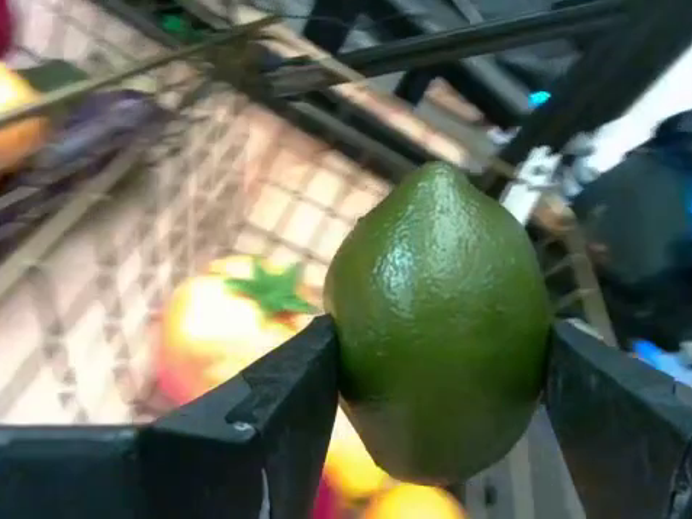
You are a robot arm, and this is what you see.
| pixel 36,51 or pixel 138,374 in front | Pixel 138,374. |
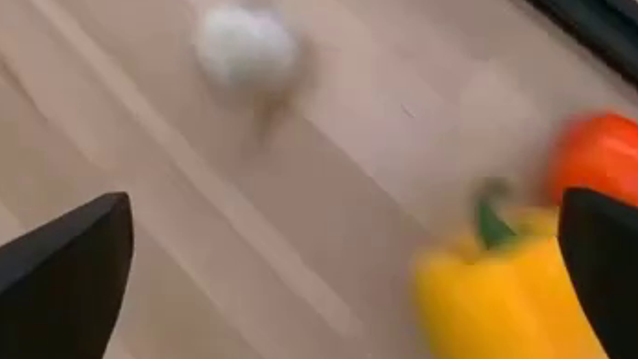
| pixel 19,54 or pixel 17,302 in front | Pixel 17,302. |
